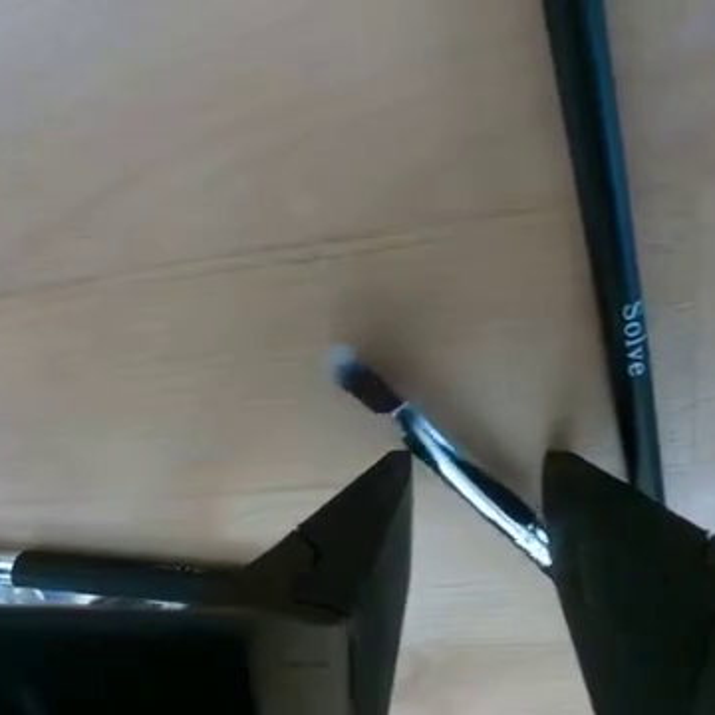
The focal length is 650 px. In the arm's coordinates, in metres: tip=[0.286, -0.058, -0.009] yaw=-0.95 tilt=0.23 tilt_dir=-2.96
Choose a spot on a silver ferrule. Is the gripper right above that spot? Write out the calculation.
Silver ferrule: at (424, 441)
Spot straight below the gripper: (459, 471)
Gap right in the image ≈ -0.006 m
Gap up in the image ≈ 0.005 m
Image right, in the arm's axes = (cos(yaw), sin(yaw)) = (cos(-0.95), sin(-0.95)) = (0.582, -0.813)
Image up, in the arm's axes = (-sin(yaw), cos(yaw)) = (0.813, 0.582)
Move = gap right × image right + gap up × image up = -0.006 × (0.582, -0.813) + 0.005 × (0.813, 0.582) = (0.001, 0.008) m
Goal = tip + move = (0.286, -0.058) + (0.001, 0.008) = (0.287, -0.050) m
Distance to move = √(0.001² + 0.008²) = 0.008 m
Lined up (within 0.02 m)? 0.008 < 0.02, so yes
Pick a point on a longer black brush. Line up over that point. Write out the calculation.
Longer black brush: at (610, 239)
Spot straight below the gripper: (459, 471)
Gap right in the image ≈ 0.019 m
Gap up in the image ≈ 0.043 m
Image right, in the arm's axes = (cos(yaw), sin(yaw)) = (cos(-0.95), sin(-0.95)) = (0.582, -0.813)
Image up, in the arm's axes = (-sin(yaw), cos(yaw)) = (0.813, 0.582)
Move = gap right × image right + gap up × image up = 0.019 × (0.582, -0.813) + 0.043 × (0.813, 0.582) = (0.046, 0.010) m
Goal = tip + move = (0.286, -0.058) + (0.046, 0.010) = (0.332, -0.048) m
Distance to move = √(0.046² + 0.010²) = 0.047 m
Already lined up (within 0.02 m)? 0.047 ≥ 0.02, so no
